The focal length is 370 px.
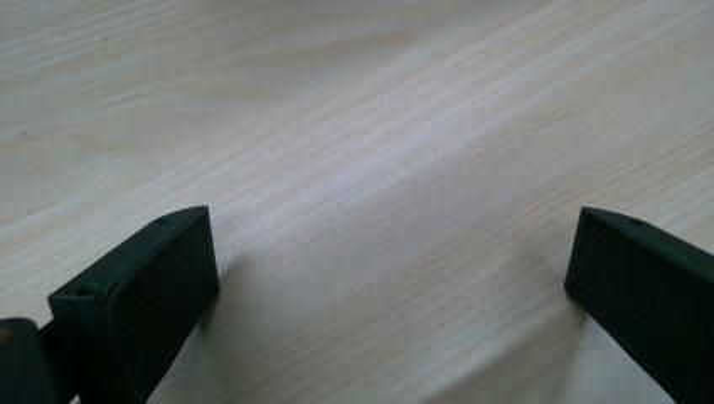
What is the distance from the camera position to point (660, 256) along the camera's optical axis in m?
0.06

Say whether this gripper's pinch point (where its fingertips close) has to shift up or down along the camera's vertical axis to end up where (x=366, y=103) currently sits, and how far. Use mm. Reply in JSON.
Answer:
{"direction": "up", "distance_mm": 42}

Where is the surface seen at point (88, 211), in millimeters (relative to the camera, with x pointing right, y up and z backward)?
(-83, -3, -112)

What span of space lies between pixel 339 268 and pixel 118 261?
5.6 centimetres

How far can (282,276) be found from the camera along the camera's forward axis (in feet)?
0.34

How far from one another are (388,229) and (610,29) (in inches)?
4.87

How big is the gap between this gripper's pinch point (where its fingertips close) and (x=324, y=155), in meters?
0.03

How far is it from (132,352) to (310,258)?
53mm

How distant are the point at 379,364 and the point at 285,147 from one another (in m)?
0.07

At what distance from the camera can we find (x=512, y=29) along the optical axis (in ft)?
0.47

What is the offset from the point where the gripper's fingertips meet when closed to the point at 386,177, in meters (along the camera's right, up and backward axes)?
(0.000, 0.015, -0.003)

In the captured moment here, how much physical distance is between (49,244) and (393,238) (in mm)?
102

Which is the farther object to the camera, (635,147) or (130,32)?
(130,32)

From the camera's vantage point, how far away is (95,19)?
149 mm

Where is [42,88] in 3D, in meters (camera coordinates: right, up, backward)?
(-0.116, 0.042, -0.134)

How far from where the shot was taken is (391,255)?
105mm

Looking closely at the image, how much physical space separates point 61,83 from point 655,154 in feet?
0.69

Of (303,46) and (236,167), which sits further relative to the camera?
(303,46)

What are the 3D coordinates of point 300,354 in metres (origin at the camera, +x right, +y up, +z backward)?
(-0.015, -0.040, -0.095)

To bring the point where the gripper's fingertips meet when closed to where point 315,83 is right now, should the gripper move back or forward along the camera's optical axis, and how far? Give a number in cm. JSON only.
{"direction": "forward", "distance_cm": 1.9}

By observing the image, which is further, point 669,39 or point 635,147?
point 669,39

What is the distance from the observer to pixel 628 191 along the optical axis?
4.43 inches

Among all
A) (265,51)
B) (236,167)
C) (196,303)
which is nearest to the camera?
(196,303)

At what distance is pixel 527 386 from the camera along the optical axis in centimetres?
9.2

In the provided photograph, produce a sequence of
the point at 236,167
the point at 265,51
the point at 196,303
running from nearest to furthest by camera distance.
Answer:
the point at 196,303, the point at 236,167, the point at 265,51

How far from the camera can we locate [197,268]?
0.08 m

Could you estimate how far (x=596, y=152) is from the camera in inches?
4.68
